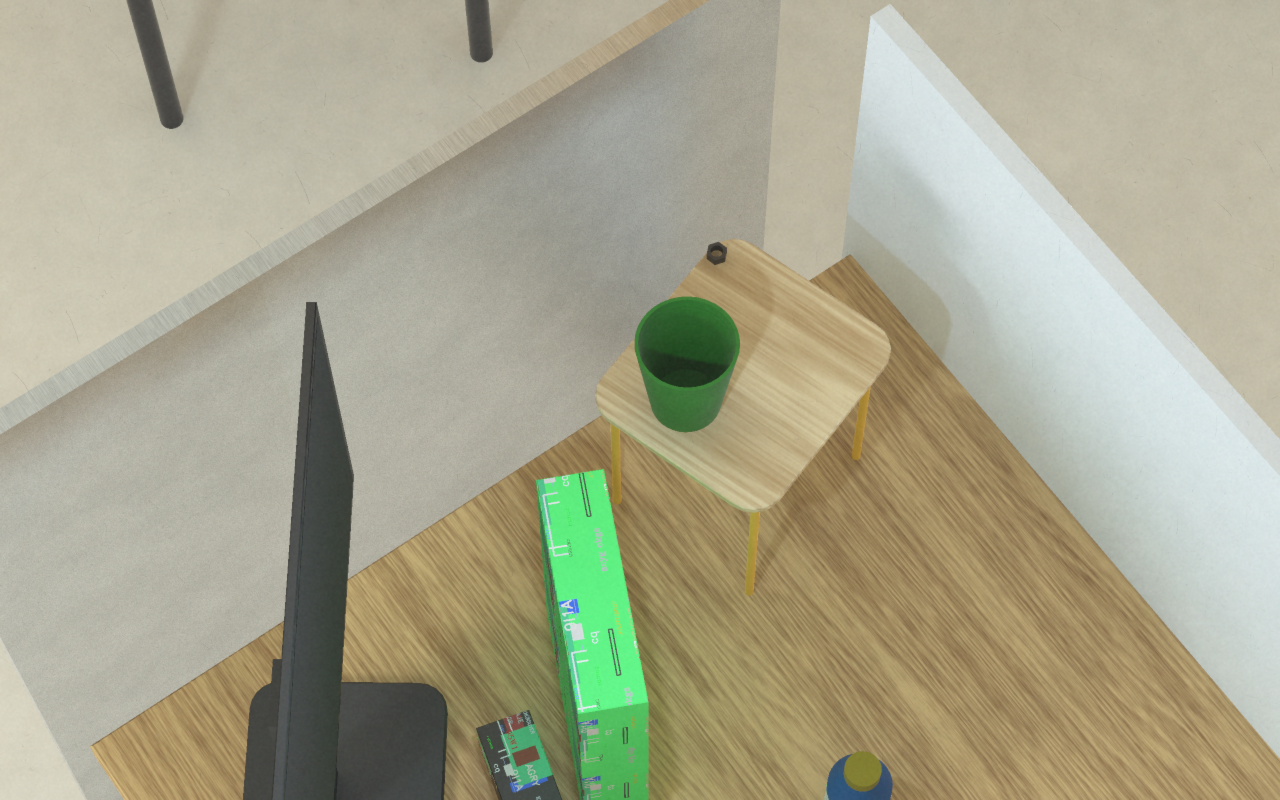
[request] Distance of the nut at (719, 248) from camera < 1.6 m?
[reply] no
[request] Guess how far the box at (594, 638) is from the lens. I need it in m. Tell me briefly.
[reply] 2.33 m from the camera.
[request] From the box at (594, 638), how far is the bottle at (859, 778) (m)? Tell me briefly.
[reply] 0.27 m
[request] distance from camera to the cup at (686, 360) (m)? Tell me briefly.
[reply] Roughly 2.49 m.
[request] how far apart pixel (656, 286) and the nut at (719, 248)
I need it in m. Tell me briefly.
[reply] Straight line: 0.43 m.
[request] Please tell me the depth of pixel (656, 286) as seen from the camera. I need it in m. Tell me briefly.
[reply] Its depth is about 2.97 m.
